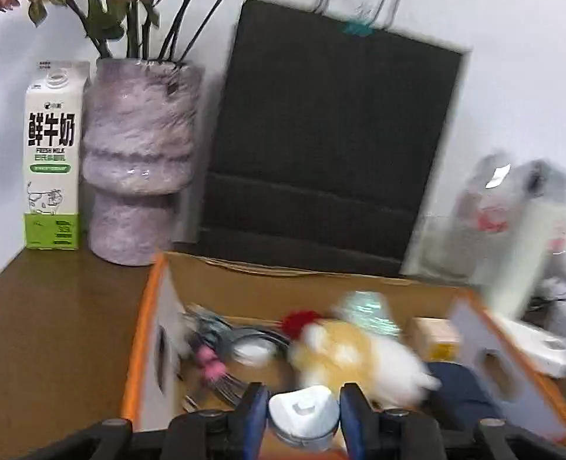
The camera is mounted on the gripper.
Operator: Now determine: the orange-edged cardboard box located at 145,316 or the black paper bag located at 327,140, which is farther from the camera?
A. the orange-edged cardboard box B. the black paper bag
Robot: B
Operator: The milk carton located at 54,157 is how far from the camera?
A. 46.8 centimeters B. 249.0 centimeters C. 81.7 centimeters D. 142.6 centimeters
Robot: A
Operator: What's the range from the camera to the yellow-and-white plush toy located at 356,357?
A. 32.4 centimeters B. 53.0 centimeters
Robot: A
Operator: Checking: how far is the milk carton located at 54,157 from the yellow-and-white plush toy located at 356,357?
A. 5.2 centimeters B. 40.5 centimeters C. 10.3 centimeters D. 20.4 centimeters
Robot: B
